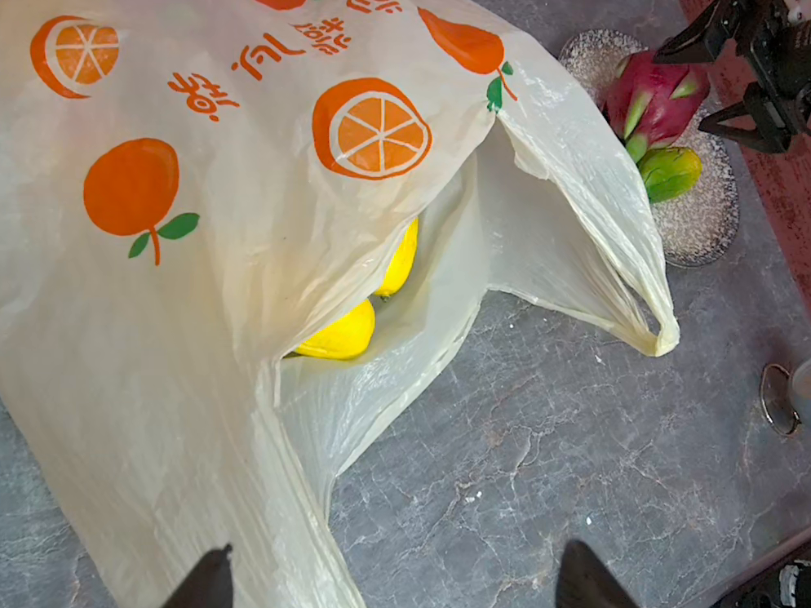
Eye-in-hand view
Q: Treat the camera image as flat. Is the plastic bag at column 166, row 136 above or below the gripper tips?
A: above
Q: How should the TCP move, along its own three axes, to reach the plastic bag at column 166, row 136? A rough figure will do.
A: 10 cm left, 3 cm up, 17 cm forward
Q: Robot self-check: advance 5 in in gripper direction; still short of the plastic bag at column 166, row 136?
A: yes
